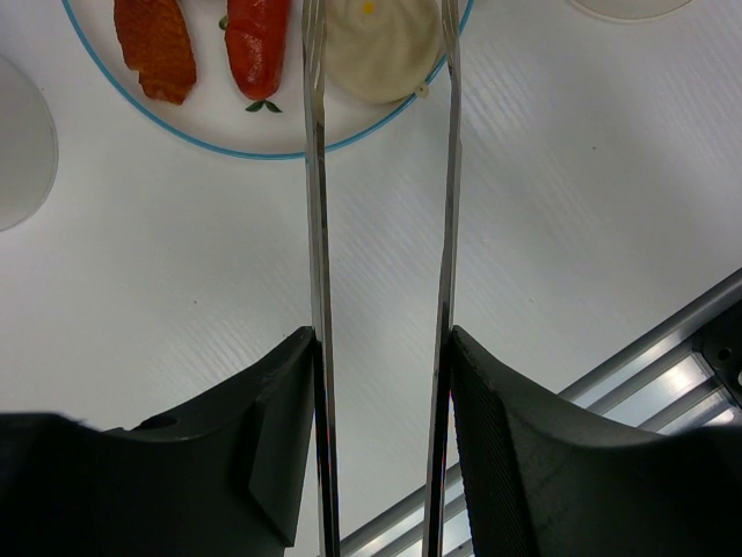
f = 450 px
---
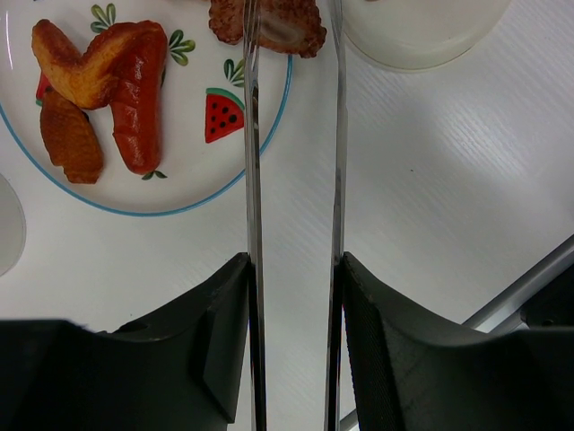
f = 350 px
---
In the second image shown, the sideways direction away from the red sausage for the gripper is right.
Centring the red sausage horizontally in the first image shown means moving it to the right.
